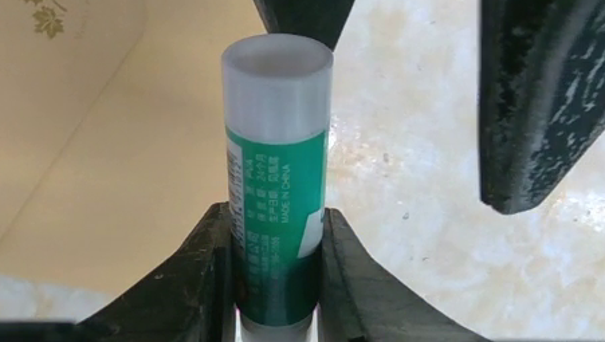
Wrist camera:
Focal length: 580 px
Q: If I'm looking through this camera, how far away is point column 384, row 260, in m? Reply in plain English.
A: Point column 384, row 260 sits 0.264m from the camera.
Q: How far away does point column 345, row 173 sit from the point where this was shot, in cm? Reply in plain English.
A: Point column 345, row 173 sits 25.1cm from the camera.
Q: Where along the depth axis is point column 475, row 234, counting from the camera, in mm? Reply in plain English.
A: Along the camera's viewing axis, point column 475, row 234 is 270mm out.
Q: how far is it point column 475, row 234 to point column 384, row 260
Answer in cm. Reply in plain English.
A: The estimated distance from point column 384, row 260 to point column 475, row 234 is 4.4cm.
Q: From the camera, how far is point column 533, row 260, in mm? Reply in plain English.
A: Seen from the camera, point column 533, row 260 lies at a depth of 279mm.
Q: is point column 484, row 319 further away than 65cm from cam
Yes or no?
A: no
